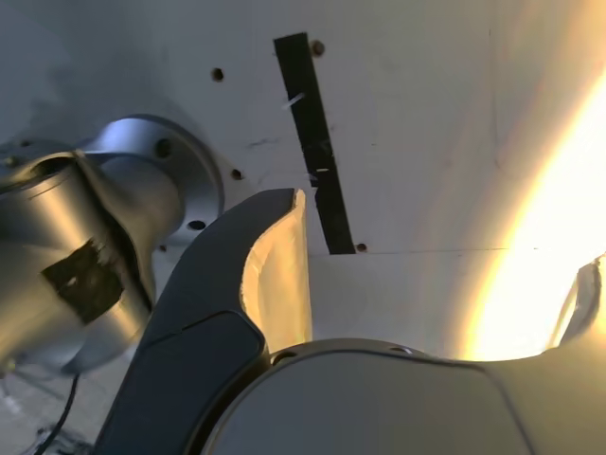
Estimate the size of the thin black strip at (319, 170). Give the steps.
Real size ≈ 14.9 cm
Endpoints: (289, 36), (338, 253)
Size in the image = √((338 − 289)² + (253 − 36)²) = 222 px
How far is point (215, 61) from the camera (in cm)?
22.3
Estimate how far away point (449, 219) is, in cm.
24.1
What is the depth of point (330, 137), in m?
0.231
